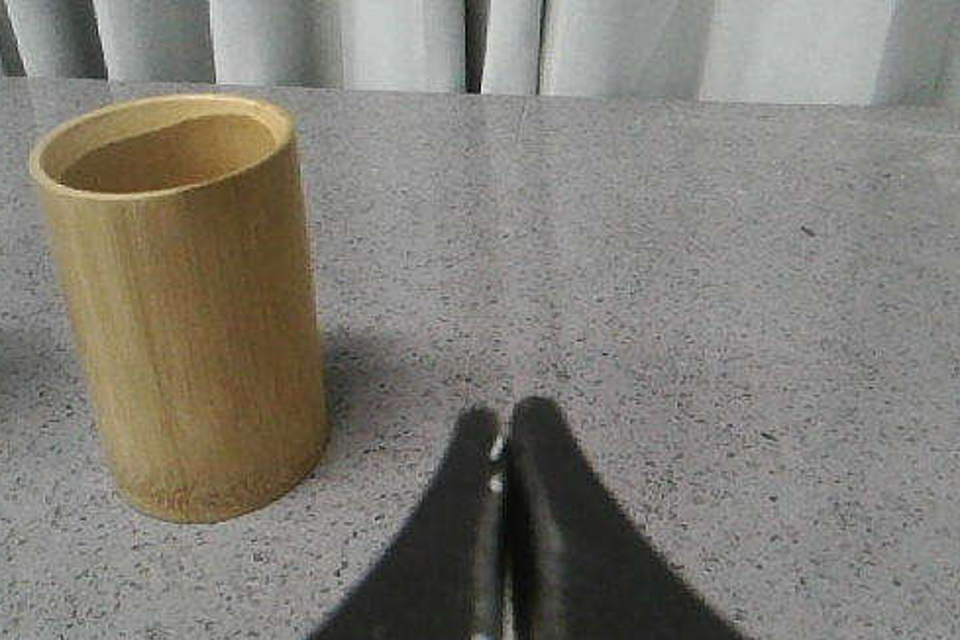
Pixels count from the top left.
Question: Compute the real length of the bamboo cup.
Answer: ~14.8 cm

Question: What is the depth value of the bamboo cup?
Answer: ~27.7 cm

